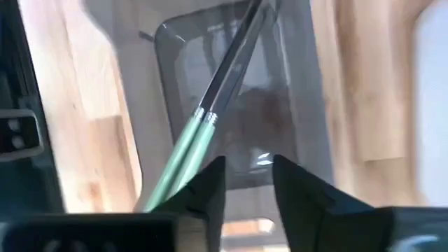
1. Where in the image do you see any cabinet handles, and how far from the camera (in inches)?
Can't see any cabinet handles
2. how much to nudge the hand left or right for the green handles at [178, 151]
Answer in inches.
left by 1.8
